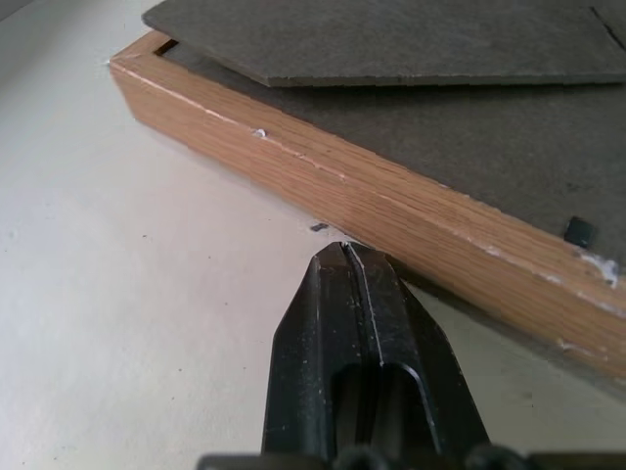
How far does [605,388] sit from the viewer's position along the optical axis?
87 mm

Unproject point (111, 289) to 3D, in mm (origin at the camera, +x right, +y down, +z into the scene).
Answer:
(-55, 14, 104)

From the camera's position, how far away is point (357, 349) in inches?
2.37

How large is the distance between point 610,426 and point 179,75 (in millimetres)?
134

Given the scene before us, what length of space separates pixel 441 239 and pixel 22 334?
10.7cm

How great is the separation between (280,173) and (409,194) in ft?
0.109

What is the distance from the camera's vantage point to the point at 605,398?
0.283 feet

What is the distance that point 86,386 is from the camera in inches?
3.65

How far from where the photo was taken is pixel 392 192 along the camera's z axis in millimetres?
81

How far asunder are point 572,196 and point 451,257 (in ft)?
0.113

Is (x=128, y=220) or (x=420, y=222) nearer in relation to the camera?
(x=420, y=222)

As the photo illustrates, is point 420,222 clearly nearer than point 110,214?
Yes

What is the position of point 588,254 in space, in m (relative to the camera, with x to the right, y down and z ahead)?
(0.053, 0.003, 0.073)

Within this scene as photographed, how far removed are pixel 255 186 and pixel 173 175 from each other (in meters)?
0.029

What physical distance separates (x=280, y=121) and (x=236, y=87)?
0.020 metres

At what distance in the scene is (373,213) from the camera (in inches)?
3.43

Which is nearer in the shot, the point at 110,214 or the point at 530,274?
the point at 530,274

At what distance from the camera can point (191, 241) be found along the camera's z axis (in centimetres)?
11.1

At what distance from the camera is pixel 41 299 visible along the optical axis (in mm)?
103

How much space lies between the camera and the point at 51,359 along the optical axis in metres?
0.096

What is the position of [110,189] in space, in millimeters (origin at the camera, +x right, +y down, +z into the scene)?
(-63, -15, 119)
